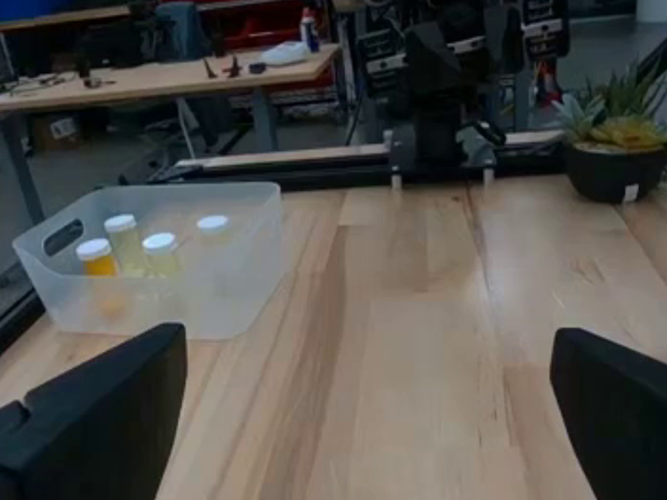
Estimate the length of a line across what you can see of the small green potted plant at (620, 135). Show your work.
Real size ≈ 12.4 cm
Opposite edges: (595, 85), (648, 192)
Size in the image = √((648 − 595)² + (192 − 85)²) = 119 px
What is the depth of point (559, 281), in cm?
49.1
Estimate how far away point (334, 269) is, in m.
0.561
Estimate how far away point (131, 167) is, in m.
3.809
